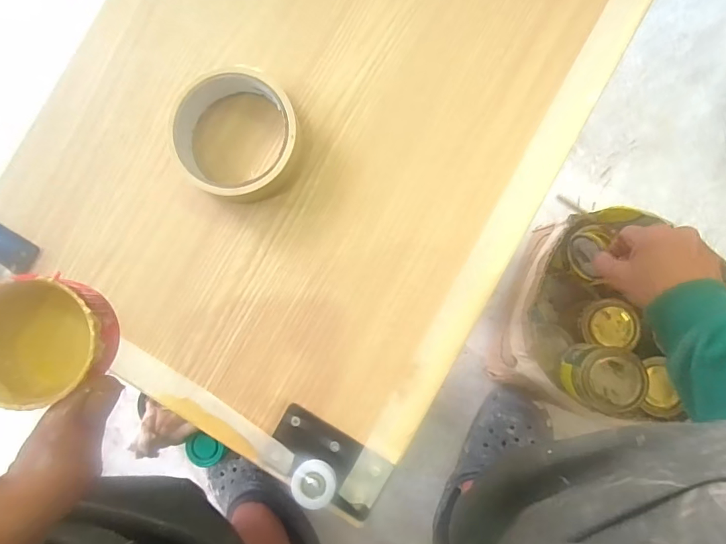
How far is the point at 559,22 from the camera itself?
0.318m

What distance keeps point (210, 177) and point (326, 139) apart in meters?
0.092

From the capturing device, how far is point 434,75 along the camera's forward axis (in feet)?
1.042

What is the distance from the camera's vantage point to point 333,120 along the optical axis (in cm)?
32.3

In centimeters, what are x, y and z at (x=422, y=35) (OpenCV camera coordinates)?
(4.3, -17.4, 32.0)

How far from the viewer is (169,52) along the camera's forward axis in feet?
1.104

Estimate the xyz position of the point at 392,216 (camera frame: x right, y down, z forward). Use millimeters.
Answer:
(21, -40, 310)

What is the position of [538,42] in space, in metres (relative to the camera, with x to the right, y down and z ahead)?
(0.127, -0.167, 0.317)

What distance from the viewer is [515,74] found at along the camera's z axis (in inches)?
12.42

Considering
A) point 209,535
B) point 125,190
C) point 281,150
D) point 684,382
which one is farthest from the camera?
point 209,535

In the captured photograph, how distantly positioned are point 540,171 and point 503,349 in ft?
1.148

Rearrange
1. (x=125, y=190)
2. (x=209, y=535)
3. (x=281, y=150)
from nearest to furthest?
(x=281, y=150)
(x=125, y=190)
(x=209, y=535)

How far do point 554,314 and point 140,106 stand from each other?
58.3 centimetres

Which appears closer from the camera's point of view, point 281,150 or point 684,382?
point 281,150

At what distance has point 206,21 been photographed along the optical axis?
1.109ft

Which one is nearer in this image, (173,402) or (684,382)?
(173,402)

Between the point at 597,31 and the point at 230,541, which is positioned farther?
the point at 230,541

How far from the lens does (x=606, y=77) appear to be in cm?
31.2

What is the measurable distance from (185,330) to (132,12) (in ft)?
0.825

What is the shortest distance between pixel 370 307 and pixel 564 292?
0.438 m

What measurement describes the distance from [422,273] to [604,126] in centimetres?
54.3

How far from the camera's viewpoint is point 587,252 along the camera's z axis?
1.758 feet

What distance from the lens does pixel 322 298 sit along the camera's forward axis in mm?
311
